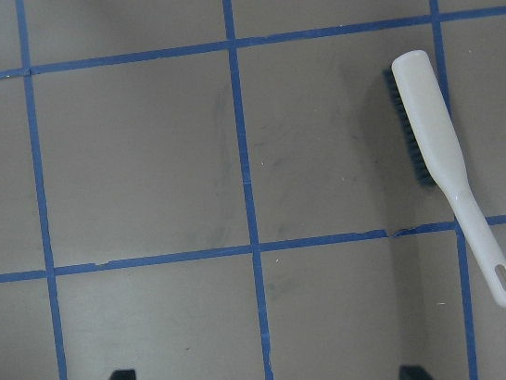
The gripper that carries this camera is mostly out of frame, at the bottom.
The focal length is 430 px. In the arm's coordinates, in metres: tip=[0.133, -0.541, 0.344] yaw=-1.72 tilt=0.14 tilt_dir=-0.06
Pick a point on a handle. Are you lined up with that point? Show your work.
Handle: pixel (502, 283)
Going straight down, the gripper lands at: (251, 284)
Offset right in the image: about 0.241 m
Offset up in the image: about 0.004 m
Image right, in the arm's axes = (cos(yaw), sin(yaw)) = (cos(-1.72), sin(-1.72)) = (-0.149, -0.989)
Image up, in the arm's axes = (-sin(yaw), cos(yaw)) = (0.989, -0.149)
Move = offset right * image right + offset up * image up = 0.241 * (-0.149, -0.989) + 0.004 * (0.989, -0.149) = (-0.032, -0.239) m
New position = tip + move = (0.133, -0.541) + (-0.032, -0.239) = (0.101, -0.780) m
Distance to move = sqrt((-0.032)^2 + (-0.239)^2) = 0.241 m
Lined up (within 0.02 m)? 0.241 >= 0.02, so no
